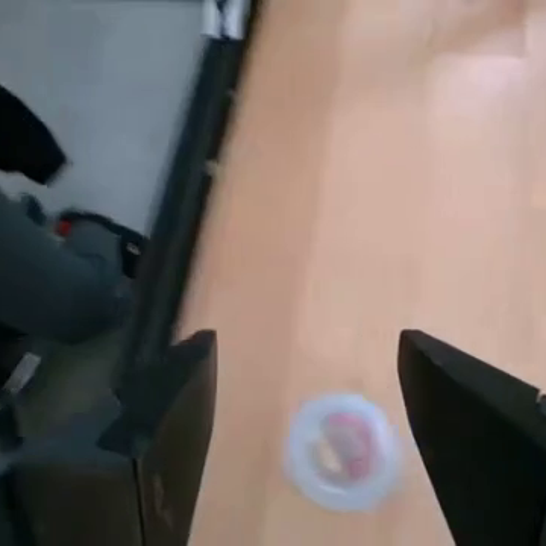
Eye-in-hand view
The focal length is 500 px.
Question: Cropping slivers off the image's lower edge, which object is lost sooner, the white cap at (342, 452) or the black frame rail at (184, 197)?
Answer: The white cap.

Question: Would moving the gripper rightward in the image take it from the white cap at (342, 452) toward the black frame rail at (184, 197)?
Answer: No.

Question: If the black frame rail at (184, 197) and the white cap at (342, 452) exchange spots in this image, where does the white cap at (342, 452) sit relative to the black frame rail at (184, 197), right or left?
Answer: Left.

